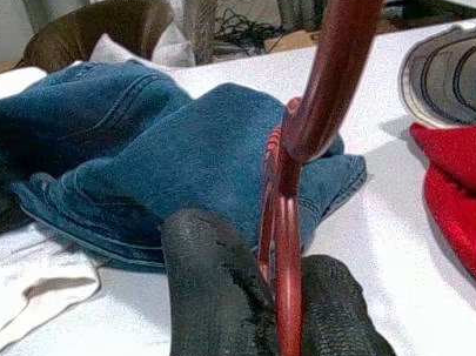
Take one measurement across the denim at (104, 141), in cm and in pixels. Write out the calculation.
Actual size ≈ 12.5 cm
Endpoints: (81, 243), (122, 63)
Size in pixels = √((122 − 81)² + (243 − 63)²) = 185 px
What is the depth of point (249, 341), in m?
0.06
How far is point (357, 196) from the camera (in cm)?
36.9
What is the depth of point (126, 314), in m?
0.29
